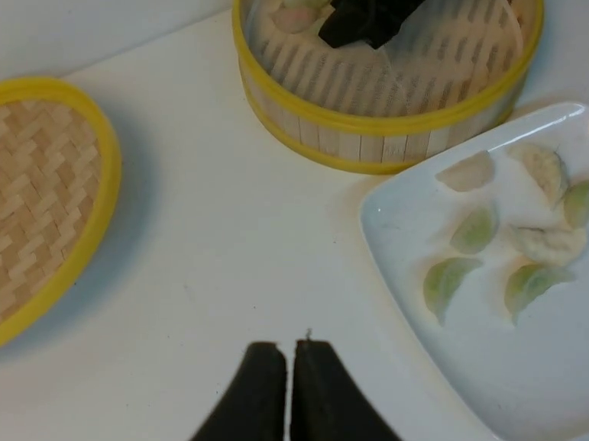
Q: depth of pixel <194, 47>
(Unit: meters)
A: 0.656 m
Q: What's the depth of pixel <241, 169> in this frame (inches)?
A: 23.2 in
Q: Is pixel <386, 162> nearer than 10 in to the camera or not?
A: no
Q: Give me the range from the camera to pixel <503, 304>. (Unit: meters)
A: 0.507 m
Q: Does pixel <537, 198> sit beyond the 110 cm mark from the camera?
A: no
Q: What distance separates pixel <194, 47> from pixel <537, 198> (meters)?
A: 0.340 m
